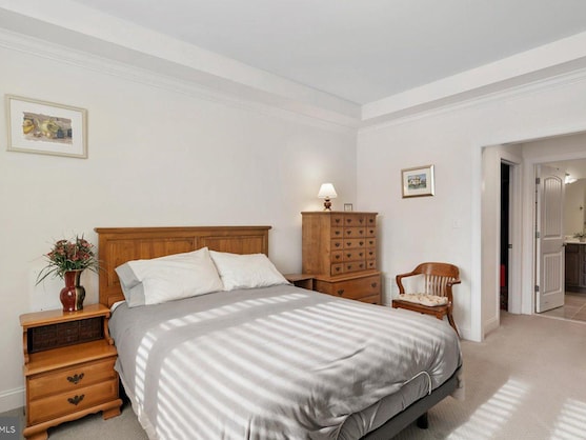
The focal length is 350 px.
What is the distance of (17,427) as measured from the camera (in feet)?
6.71

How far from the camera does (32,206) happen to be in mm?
2443

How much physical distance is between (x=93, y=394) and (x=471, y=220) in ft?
12.1

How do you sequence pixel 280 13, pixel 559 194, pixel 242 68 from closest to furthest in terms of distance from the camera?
pixel 280 13
pixel 242 68
pixel 559 194

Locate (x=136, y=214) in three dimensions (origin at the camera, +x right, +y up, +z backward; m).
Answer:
(-1.33, 0.05, -2.92)

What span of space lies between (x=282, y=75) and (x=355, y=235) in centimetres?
192

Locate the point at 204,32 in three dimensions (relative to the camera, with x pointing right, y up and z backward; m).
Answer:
(-0.69, 1.46, -2.70)

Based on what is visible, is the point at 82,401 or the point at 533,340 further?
the point at 533,340

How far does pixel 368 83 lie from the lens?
12.2 ft

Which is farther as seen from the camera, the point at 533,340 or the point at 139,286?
the point at 533,340

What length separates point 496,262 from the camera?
4266 mm

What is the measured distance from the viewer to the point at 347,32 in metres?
2.73

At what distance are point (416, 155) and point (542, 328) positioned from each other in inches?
99.2

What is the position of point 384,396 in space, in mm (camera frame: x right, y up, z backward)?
(437, -844, -1680)

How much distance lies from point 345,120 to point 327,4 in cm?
207

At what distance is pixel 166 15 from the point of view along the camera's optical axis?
8.10 feet

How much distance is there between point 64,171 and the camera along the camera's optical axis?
2.59 meters

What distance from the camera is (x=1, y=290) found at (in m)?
2.33

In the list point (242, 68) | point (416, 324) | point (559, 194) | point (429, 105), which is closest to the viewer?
point (416, 324)

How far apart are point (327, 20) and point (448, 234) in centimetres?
261

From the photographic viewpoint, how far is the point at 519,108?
3.43 metres

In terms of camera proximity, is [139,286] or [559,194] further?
[559,194]

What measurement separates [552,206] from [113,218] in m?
5.67
